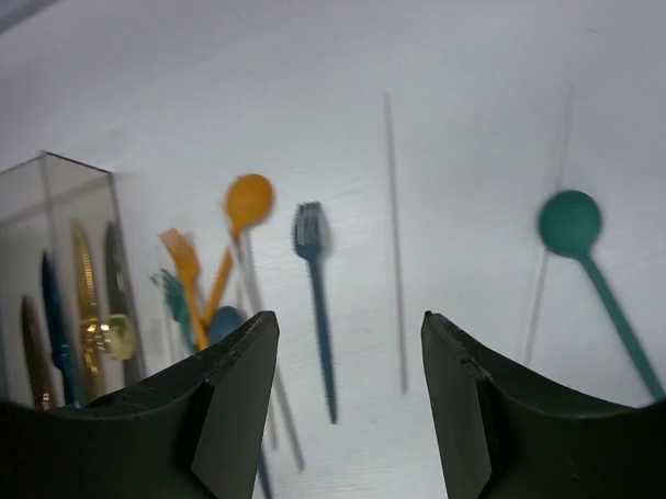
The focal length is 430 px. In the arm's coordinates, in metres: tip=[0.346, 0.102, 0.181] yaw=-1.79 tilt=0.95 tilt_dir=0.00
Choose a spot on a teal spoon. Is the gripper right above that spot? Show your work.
Teal spoon: at (571, 223)
Going straight down, the gripper lands at: (424, 302)
Gap right in the picture ≈ 0.099 m
Gap up in the picture ≈ 0.053 m
Picture right, in the arm's axes = (cos(yaw), sin(yaw)) = (cos(-1.79), sin(-1.79)) = (-0.217, -0.976)
Picture up, in the arm's axes = (-sin(yaw), cos(yaw)) = (0.976, -0.217)
Move = gap right × picture right + gap up × picture up = 0.099 × (-0.217, -0.976) + 0.053 × (0.976, -0.217) = (0.030, -0.108) m
New position = tip + move = (0.346, 0.102) + (0.030, -0.108) = (0.376, -0.006) m
Length of the move = √(0.030² + (-0.108)²) = 0.112 m
Lined up (within 0.02 m)? 0.112 ≥ 0.02, so no
